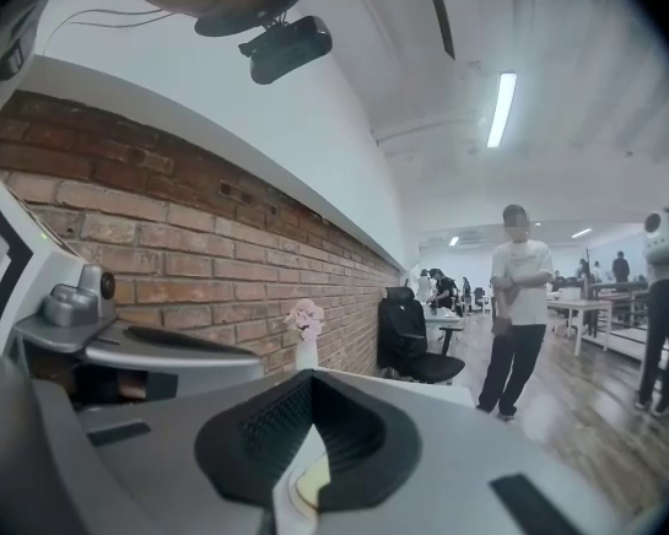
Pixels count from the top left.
1. What's the z-distance of the surface at (x=309, y=199) from the camera? Report lengths in cm. A rough figure will do.
About 66 cm
2. What's the z-distance of the surface at (x=425, y=388) from the camera? Report lengths in cm. A rough figure will do.
About 50 cm
3. What's the z-distance of the surface at (x=422, y=314) from the camera? Report lengths in cm. A rough figure will do.
About 171 cm
